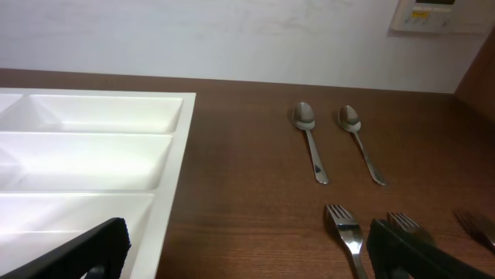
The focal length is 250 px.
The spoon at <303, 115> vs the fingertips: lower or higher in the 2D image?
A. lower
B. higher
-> B. higher
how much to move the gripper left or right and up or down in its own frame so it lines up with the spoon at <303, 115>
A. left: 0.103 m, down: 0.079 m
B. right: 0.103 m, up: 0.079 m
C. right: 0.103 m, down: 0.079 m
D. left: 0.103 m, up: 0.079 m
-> C. right: 0.103 m, down: 0.079 m
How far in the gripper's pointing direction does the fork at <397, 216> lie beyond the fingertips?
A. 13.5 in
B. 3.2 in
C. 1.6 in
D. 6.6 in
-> D. 6.6 in
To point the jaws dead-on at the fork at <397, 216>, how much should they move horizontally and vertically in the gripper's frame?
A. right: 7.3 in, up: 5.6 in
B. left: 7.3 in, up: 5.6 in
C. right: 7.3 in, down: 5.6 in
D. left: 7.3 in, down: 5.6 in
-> C. right: 7.3 in, down: 5.6 in
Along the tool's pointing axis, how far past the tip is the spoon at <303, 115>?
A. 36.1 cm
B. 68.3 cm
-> A. 36.1 cm
